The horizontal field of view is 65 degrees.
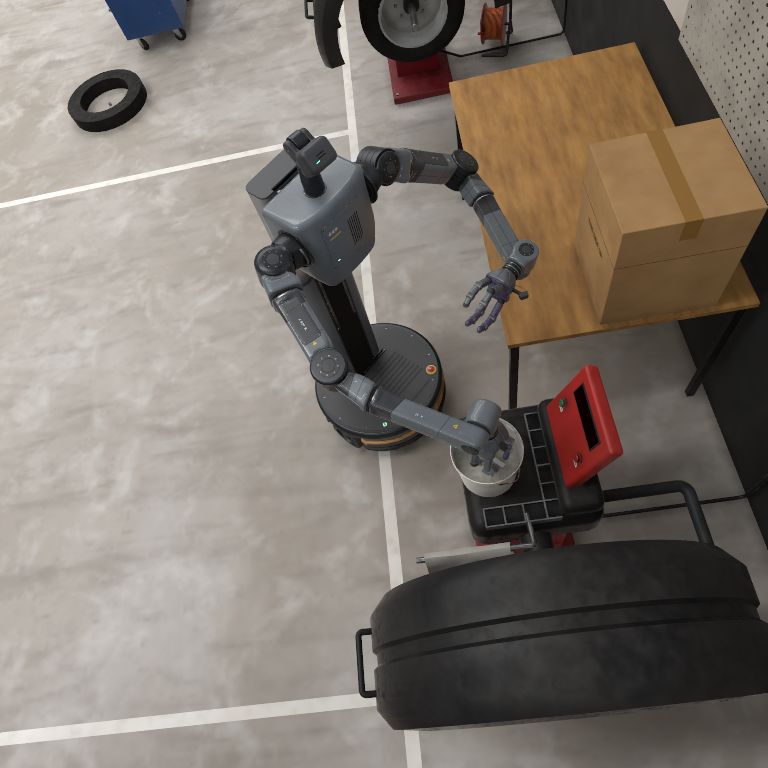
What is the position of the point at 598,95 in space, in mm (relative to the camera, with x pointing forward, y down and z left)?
(2692, -1280, -952)

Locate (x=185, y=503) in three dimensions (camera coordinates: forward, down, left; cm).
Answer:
(293.4, 57.8, 96.0)

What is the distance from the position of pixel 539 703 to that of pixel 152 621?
78.95 inches

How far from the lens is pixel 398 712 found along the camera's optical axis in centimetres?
149.4

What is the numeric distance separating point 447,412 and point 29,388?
93.41 inches

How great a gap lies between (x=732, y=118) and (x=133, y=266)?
10.533ft

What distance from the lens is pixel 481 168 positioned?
2609mm

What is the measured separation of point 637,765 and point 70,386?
321.9cm

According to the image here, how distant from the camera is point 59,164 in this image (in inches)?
171.13

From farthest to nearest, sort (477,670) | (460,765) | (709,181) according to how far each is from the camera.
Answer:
1. (460,765)
2. (709,181)
3. (477,670)

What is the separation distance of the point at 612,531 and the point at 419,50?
9.231 ft

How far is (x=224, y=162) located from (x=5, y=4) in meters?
3.534

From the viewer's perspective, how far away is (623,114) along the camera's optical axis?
261.2cm

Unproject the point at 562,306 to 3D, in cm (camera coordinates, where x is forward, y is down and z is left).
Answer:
(222.1, -28.4, -65.4)

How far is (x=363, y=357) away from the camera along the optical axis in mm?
2720

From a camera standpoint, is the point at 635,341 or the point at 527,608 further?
the point at 635,341

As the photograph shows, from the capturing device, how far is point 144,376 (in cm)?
333.3

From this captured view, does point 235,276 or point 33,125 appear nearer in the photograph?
point 235,276

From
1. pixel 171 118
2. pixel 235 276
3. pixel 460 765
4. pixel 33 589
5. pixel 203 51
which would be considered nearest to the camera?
pixel 460 765

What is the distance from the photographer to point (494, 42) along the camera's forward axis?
4.139 m

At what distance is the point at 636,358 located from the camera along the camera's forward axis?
2878mm

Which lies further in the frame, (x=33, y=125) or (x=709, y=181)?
(x=33, y=125)

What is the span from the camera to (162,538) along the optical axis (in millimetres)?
2870
